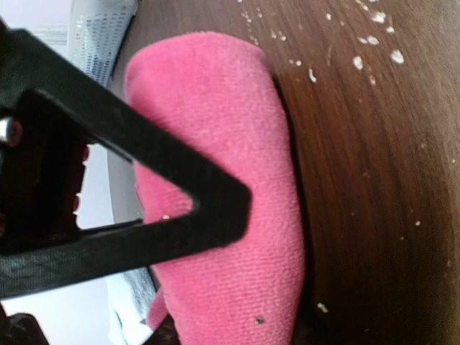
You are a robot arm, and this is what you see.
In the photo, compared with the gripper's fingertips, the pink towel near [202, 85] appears higher.
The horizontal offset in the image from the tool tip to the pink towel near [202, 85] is 1.0 centimeters left.
